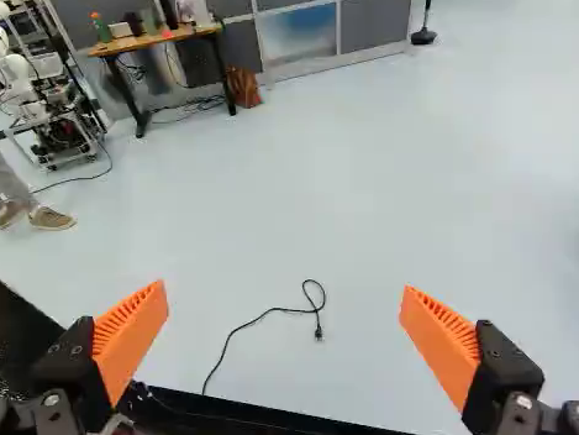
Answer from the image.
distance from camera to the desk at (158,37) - 245.7 centimetres
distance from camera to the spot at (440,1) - 555.5 centimetres
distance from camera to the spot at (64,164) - 257.5 centimetres
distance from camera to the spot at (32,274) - 162.8 centimetres
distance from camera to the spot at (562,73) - 266.2 centimetres
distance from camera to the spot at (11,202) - 203.6 centimetres
